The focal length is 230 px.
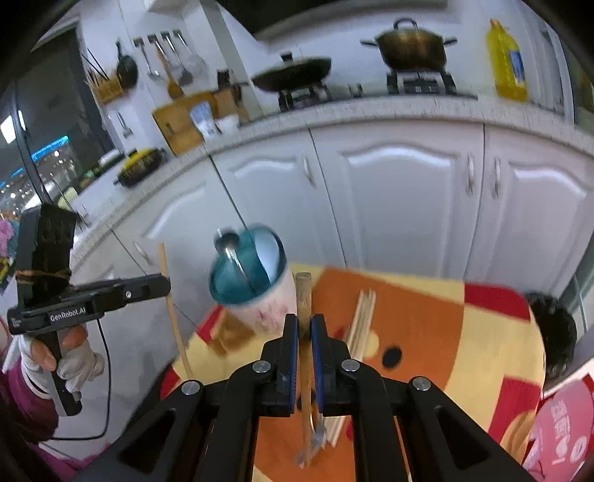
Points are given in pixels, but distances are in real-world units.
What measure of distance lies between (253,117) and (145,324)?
44.26 inches

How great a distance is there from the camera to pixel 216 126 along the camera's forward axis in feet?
3.040

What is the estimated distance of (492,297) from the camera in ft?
0.869

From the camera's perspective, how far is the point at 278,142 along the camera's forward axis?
0.605 meters

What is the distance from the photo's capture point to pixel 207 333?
15.85 inches

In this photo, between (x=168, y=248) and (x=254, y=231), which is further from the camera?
(x=168, y=248)

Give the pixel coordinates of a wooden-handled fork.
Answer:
(305, 371)

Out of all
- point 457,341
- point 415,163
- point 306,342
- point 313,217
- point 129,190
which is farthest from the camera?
point 129,190

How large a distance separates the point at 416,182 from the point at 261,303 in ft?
1.572

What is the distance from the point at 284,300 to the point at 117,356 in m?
0.723

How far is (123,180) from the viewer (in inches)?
30.07

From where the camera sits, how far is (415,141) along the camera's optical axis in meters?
0.422

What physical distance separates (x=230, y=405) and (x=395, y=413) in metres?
0.058

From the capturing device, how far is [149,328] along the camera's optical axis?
671 mm

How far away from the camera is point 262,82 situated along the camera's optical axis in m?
0.635

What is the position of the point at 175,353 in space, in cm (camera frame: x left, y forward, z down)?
(50.0, 77.3, 36.2)

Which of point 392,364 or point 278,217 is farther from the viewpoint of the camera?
point 278,217

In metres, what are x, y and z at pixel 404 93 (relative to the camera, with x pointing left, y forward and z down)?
(-0.267, 0.414, -0.431)
